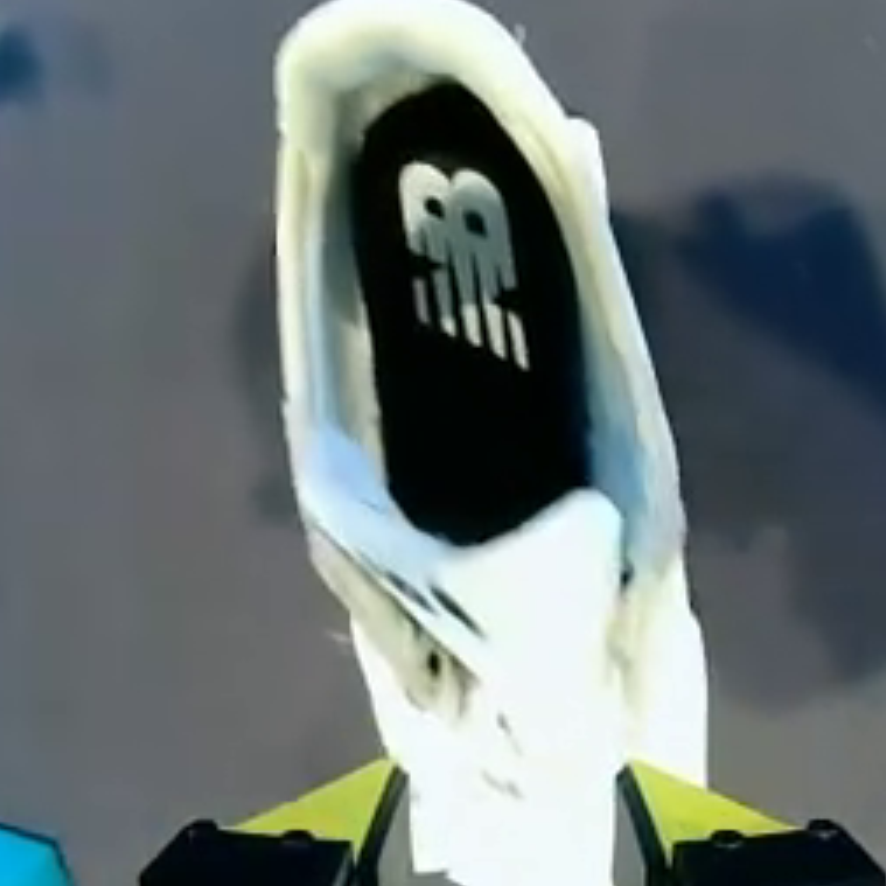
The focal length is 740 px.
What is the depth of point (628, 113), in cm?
22.3
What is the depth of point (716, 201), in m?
0.23
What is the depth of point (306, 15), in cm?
21.7
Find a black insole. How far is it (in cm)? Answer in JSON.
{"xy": [457, 236], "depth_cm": 19.1}
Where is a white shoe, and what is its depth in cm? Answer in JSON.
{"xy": [478, 428], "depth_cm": 20.5}
